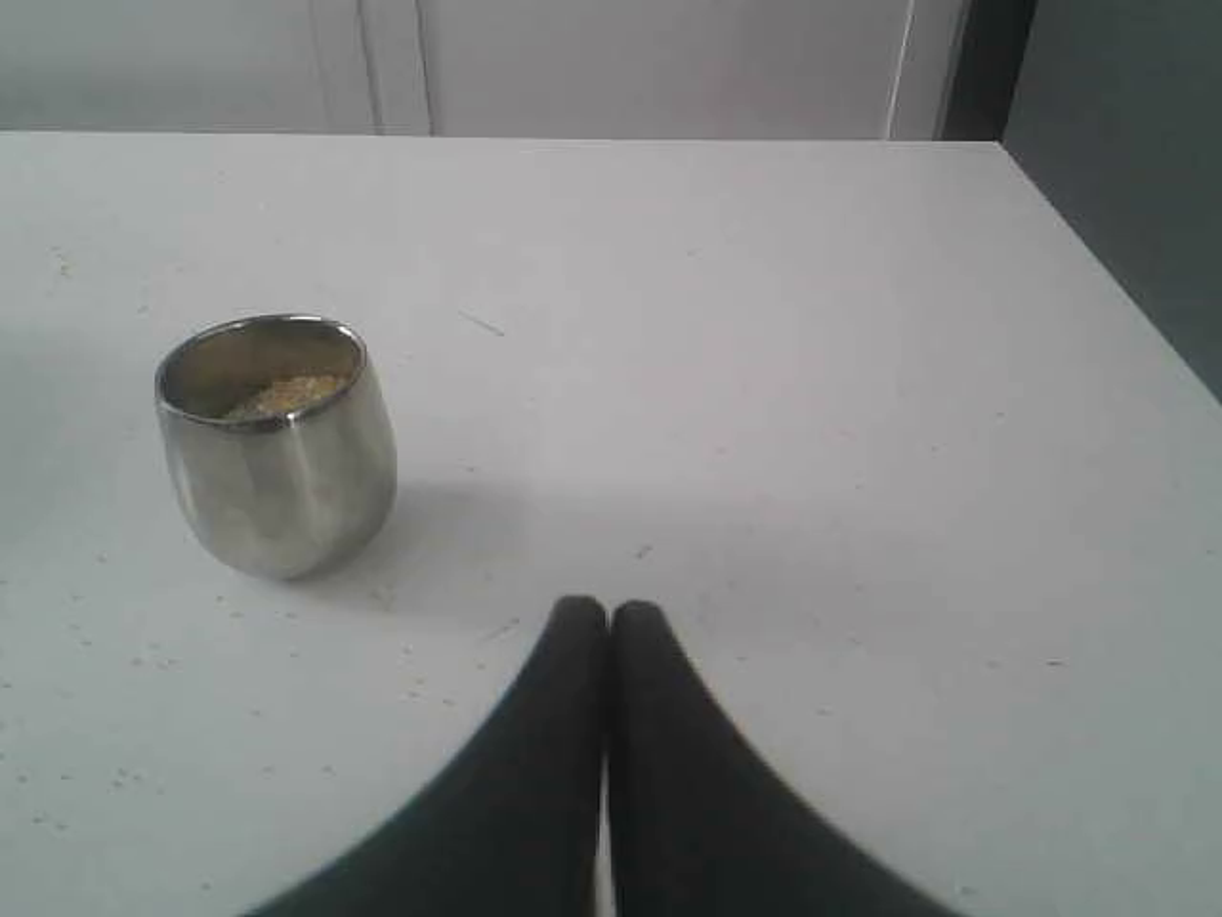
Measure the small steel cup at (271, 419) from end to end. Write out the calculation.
True span ≈ 9.4 cm
Endpoints: (243, 320), (314, 570)
Span in pixels = sqrt((314 - 243)^2 + (570 - 320)^2) = 260 px
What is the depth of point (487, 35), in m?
0.908
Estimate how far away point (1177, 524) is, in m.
0.355
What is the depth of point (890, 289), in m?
0.510
